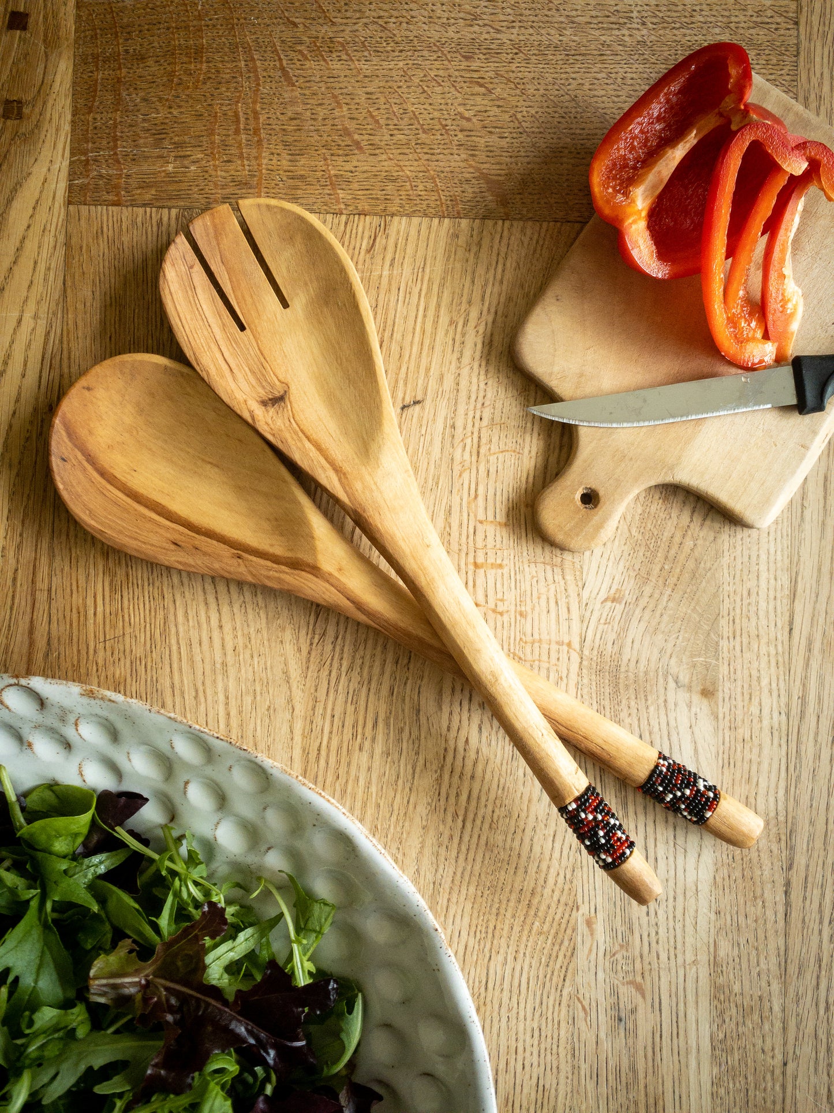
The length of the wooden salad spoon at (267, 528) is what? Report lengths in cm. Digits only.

31.4

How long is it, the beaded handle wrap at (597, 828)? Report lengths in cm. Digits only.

2.9

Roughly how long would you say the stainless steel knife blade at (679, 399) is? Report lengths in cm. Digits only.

9.8

